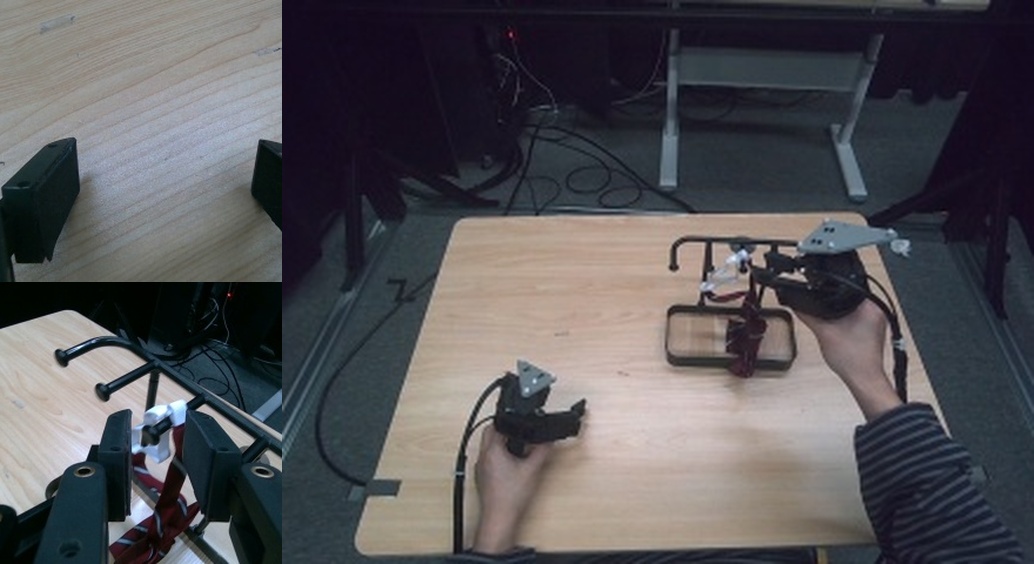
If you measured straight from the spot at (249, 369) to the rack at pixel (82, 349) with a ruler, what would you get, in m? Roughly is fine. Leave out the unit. 1.8
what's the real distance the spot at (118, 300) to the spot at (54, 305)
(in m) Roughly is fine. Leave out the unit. 0.4
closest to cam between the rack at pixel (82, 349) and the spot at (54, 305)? rack at pixel (82, 349)
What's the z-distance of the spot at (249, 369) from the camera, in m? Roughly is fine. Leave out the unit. 1.8
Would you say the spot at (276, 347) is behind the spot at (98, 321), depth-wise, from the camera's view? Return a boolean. true
